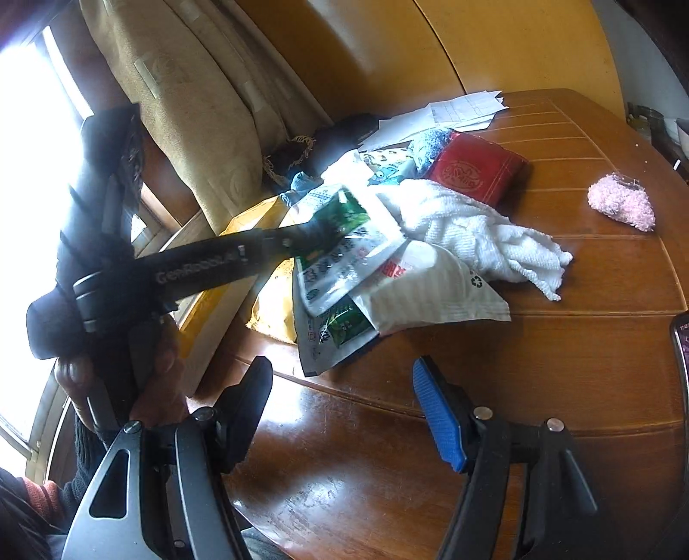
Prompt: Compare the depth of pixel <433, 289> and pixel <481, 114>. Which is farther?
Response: pixel <481, 114>

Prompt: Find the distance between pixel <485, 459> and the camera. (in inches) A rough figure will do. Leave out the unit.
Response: 2

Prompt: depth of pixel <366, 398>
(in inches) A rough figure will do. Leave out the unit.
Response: 6

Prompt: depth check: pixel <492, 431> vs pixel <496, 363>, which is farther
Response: pixel <496, 363>

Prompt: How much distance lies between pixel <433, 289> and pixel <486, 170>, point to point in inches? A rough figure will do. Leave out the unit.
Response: 5

